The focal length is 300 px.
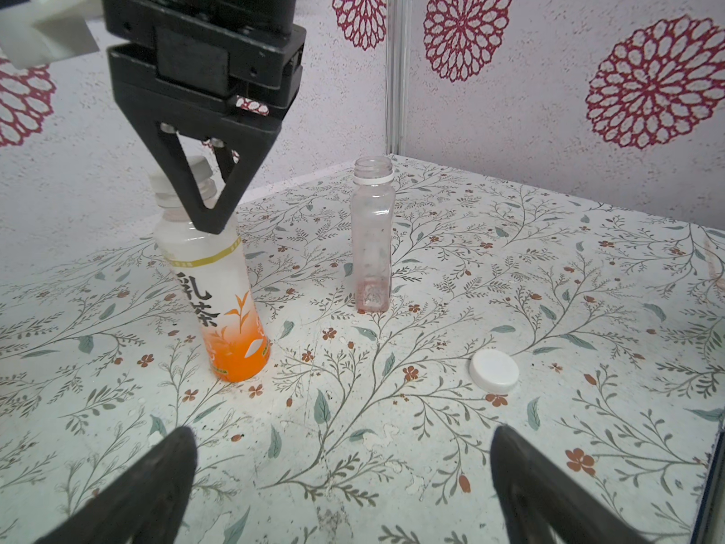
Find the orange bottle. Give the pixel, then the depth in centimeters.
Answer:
(216, 292), 23.2 centimeters

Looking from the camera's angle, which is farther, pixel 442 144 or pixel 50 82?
pixel 442 144

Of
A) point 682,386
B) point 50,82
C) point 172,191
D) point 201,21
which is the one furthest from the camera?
point 50,82

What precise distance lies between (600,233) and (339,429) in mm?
472

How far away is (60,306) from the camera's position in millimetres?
386

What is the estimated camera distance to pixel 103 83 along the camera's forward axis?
461mm

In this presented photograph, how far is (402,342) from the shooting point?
0.322 m

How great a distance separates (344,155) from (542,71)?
46.1 cm

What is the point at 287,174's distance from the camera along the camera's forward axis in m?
0.734

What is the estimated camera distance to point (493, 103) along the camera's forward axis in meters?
0.670

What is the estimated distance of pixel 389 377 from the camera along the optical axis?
0.946ft

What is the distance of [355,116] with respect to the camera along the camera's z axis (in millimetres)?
800

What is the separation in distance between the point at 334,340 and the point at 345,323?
2.7 cm

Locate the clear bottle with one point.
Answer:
[373, 235]

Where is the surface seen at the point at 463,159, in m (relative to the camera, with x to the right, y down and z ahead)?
(0.250, -0.265, 0.775)

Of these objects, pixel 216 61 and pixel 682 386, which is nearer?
pixel 216 61

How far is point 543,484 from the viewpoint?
0.073 meters

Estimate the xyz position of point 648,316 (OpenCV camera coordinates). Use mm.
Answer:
(306, 44, 344)

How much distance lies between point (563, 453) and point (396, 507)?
13.1 centimetres
